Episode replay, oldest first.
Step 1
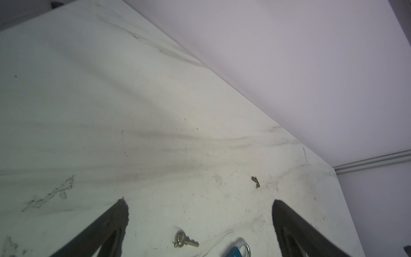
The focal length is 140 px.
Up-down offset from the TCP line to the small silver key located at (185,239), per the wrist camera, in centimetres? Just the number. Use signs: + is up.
-16.1

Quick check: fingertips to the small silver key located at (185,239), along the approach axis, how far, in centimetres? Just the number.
6.7

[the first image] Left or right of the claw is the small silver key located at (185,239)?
left

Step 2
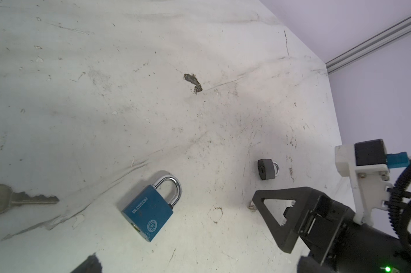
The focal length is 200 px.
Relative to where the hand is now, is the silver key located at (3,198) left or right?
left

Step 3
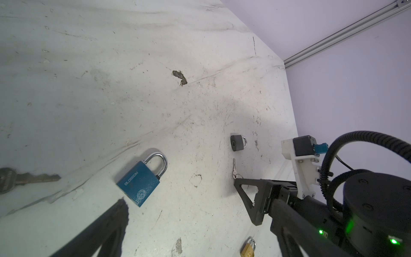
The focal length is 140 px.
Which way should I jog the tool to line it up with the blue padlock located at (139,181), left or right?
left

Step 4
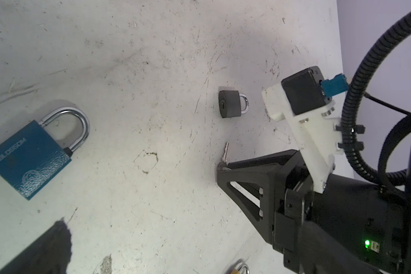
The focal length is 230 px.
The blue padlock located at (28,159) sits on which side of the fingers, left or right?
left

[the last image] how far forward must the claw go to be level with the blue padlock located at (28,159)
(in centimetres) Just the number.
6.0

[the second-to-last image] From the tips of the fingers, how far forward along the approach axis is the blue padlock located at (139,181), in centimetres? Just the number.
6.5

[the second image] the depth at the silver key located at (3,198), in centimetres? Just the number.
13.7

